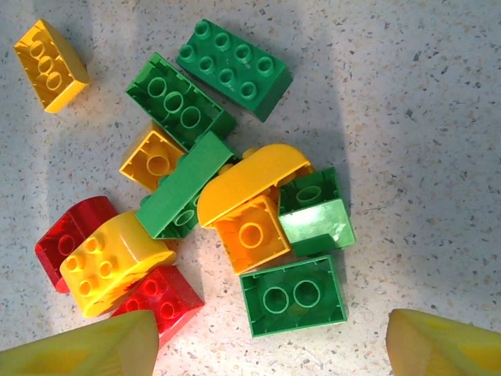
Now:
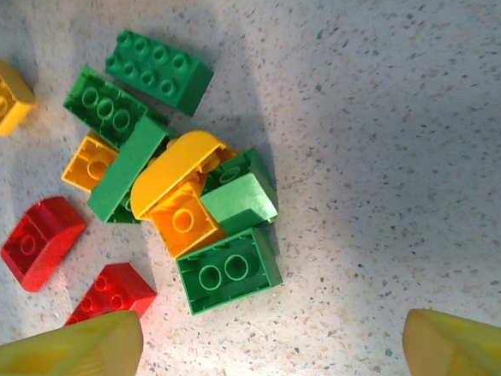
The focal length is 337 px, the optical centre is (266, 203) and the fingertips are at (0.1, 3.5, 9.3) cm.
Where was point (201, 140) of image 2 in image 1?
[286, 155]
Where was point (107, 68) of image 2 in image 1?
[180, 58]
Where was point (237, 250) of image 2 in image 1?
[308, 275]
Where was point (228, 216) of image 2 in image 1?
[303, 238]
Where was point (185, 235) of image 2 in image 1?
[252, 250]
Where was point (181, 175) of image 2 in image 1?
[259, 188]
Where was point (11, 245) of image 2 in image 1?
[48, 242]
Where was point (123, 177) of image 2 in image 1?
[191, 181]
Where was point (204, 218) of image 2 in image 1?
[276, 236]
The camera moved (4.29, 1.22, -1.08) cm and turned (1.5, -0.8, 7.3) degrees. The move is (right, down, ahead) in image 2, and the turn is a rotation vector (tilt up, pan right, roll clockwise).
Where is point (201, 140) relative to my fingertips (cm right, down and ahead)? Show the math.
In image 1: (286, 155)
Lens distortion: small
Without the rotation = (286, 155) rotated by (-1.5, 0.8, -7.3) degrees = (285, 161)
Parallax in x = 285 - 201 = 84 px
Pixels from centre = 285 - 266 = 19 px
Depth = (focal length × move right - pixels from centre × move ahead) / parallax = (337 × 4.29 - 19 × (-1.08)) / 84 = (1445.73 - (-20.52)) / 84 = 1466.25 / 84 = 17.5 cm
Right of the camera = (x - centre x) × depth / focal length = (201 - 266) × 17.5 / 337 = -3.4 cm
Down from the camera = (y - centre y) × depth / focal length = (140 - 203) × 17.5 / 337 = -3.3 cm
Offset = (right, down, depth) - fingertips = (-3.4, -3.3, 17.5) - (0.1, 3.5, 9.3) = (-3.5, -6.8, 8.2) cm
If I closed now, would that point be between the fingertips? no
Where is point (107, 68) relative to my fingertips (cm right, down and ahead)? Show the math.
In image 1: (180, 58)
Lens distortion: small
Without the rotation = (180, 58) rotated by (-1.5, 0.8, -7.3) degrees = (169, 80)
Parallax in x = 169 - 107 = 62 px
Pixels from centre = 169 - 266 = -97 px
Depth = (focal length × move right - pixels from centre × move ahead) / parallax = (337 × 4.29 - (-97) × (-1.08)) / 62 = (1445.73 - 104.76) / 62 = 1340.97 / 62 = 21.6 cm
Right of the camera ≈ -10.3 cm
Down from the camera ≈ -8.8 cm
Offset = (right, down, depth) - fingertips = (-10.3, -8.8, 21.6) - (0.1, 3.5, 9.3) = (-10.4, -12.3, 12.3) cm
If I closed now, would that point be between the fingertips? no
